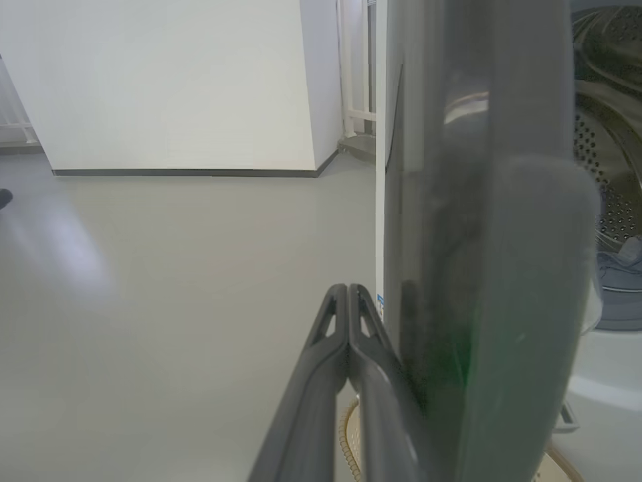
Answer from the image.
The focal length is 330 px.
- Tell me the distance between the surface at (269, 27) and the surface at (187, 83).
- 1.5 feet
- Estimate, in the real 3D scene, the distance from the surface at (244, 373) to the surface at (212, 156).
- 4.4 feet
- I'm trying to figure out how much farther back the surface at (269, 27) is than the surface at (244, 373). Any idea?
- 2.5 feet
